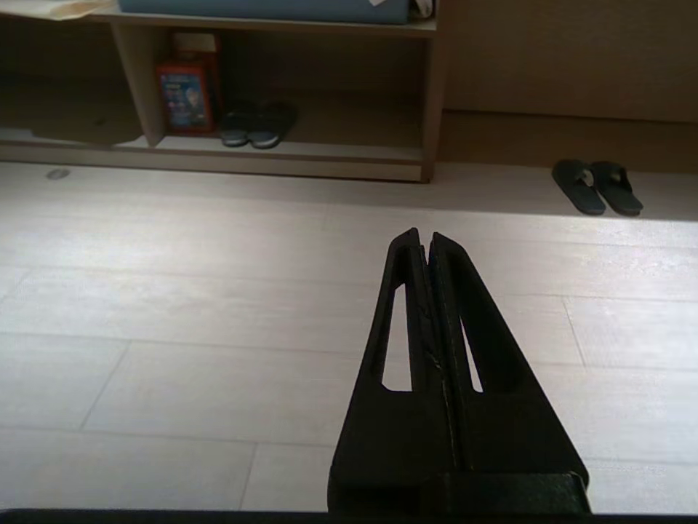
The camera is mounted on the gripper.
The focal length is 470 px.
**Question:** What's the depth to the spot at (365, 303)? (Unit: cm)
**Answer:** 102.4 centimeters from the camera.

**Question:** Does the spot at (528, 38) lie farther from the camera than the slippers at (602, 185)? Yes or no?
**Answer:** Yes.

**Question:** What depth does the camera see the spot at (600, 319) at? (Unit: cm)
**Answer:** Estimated at 97.3 centimeters.

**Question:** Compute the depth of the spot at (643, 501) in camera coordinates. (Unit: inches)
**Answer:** Roughly 26.8 inches from the viewpoint.

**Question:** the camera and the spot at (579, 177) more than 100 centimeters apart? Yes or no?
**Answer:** Yes.

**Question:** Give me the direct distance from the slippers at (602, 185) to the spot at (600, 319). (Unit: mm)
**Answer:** That's roughly 540 millimeters.

